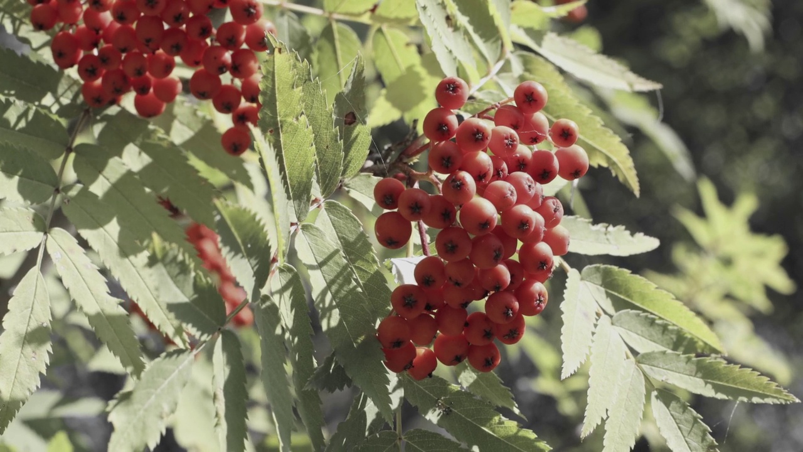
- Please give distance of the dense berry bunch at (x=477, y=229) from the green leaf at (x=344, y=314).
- 39 mm
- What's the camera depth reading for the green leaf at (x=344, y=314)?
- 239 mm
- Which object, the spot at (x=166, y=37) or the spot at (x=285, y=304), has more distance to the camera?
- The spot at (x=166, y=37)
